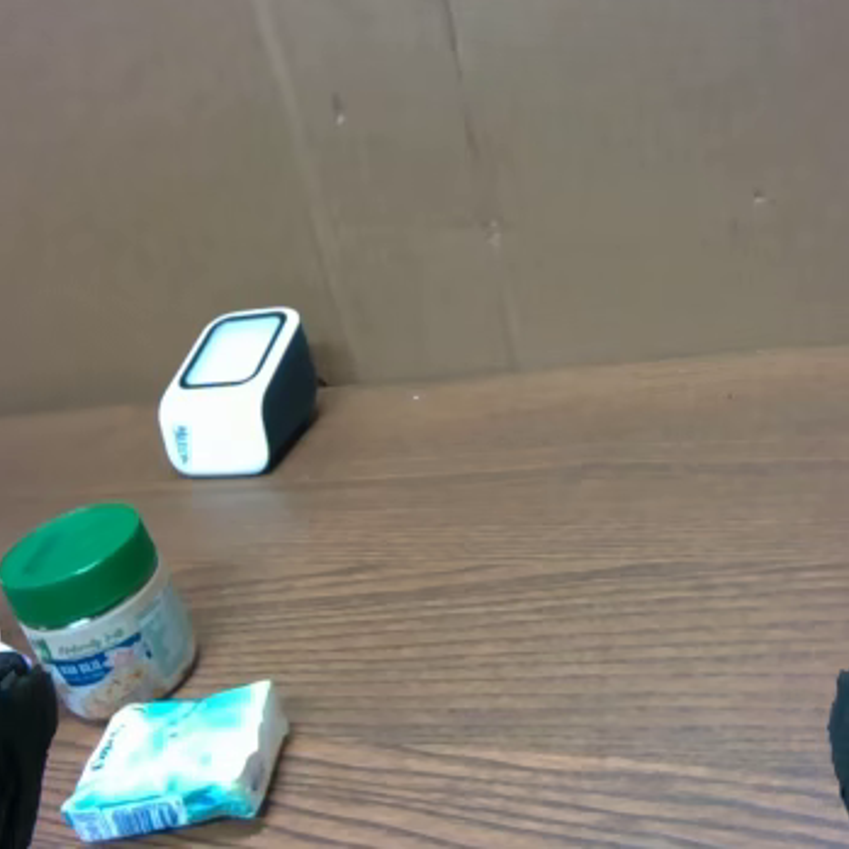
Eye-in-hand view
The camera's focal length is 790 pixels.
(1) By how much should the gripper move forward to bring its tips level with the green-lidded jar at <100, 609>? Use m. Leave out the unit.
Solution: 0.207
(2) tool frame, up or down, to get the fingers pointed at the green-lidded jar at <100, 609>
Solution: down
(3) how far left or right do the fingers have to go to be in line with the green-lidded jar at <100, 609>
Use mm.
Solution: left by 160
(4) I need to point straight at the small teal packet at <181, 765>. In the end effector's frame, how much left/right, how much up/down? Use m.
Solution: left by 0.107 and down by 0.179
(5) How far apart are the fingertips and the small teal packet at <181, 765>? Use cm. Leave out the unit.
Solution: 25.4
